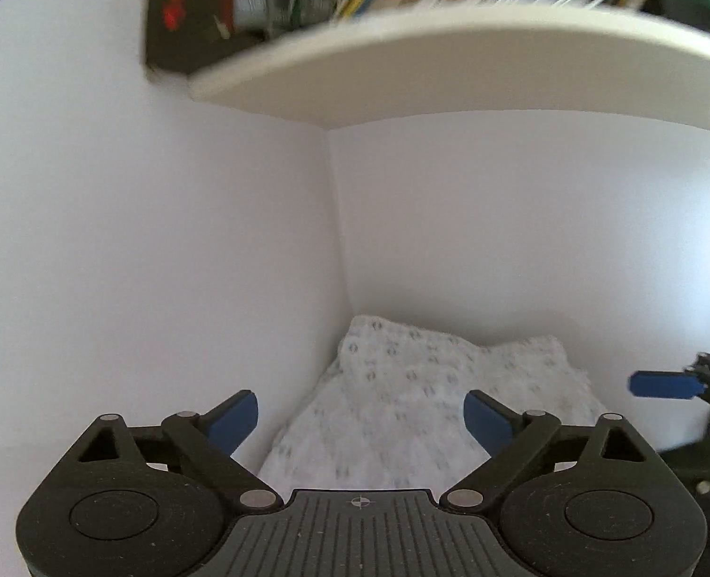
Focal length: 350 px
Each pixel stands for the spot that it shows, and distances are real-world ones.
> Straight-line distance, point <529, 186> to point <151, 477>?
16.2in
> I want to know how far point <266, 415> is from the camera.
10.6in
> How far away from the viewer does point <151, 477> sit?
2.4in
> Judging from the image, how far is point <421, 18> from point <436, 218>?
10.0in
